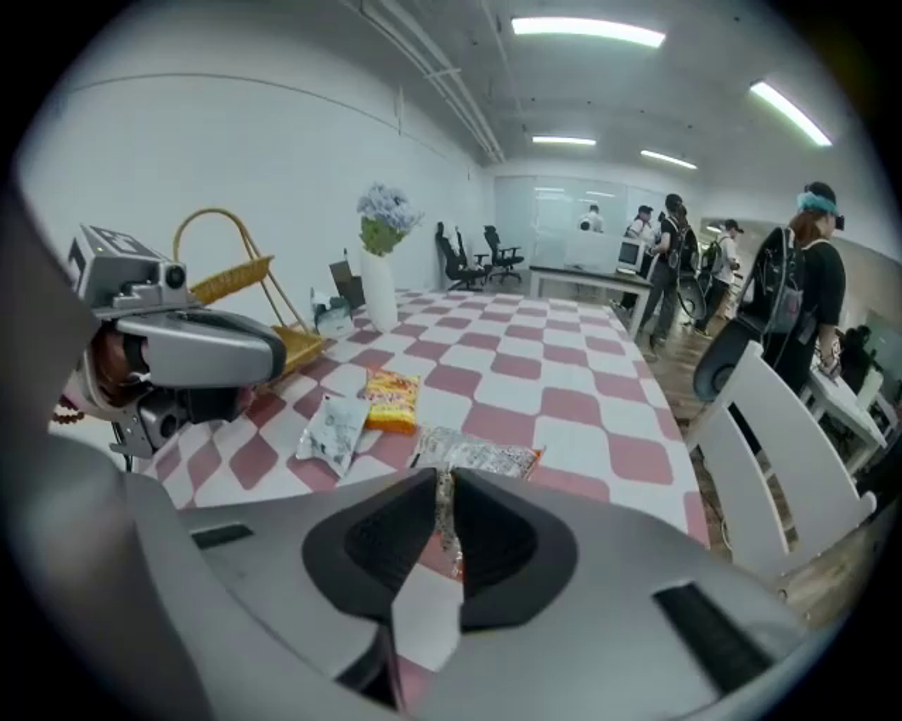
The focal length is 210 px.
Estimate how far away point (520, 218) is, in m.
3.808
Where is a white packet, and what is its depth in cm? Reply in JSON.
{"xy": [330, 437], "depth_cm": 22.9}
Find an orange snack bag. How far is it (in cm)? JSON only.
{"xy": [389, 392], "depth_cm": 28.0}
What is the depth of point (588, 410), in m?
0.257
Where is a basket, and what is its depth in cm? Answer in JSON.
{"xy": [302, 344], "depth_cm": 41.5}
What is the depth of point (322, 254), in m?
1.226
